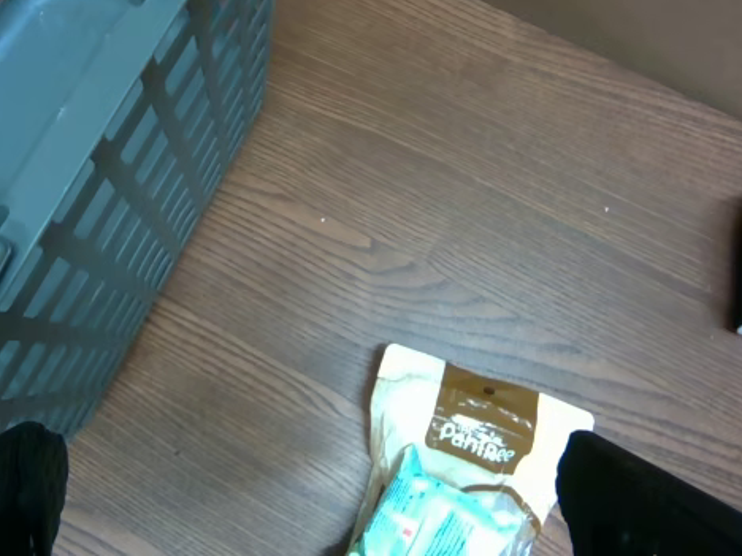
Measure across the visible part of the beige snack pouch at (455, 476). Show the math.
True span ≈ 12.9 cm
Edges: (372, 449), (551, 508)
Span in pixels = √((551 - 372)² + (508 - 449)²) = 188 px
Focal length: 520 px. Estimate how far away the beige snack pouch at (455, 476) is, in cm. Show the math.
Distance = focal length × true span / span in pixels = 520 × 12.9 / 188 = 35.7 cm
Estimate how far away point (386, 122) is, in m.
0.446
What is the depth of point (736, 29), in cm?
39.2
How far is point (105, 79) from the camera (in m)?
0.192
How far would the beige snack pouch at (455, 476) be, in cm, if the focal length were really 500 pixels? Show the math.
Distance = focal length × true span / span in pixels = 500 × 12.9 / 188 = 34.3 cm
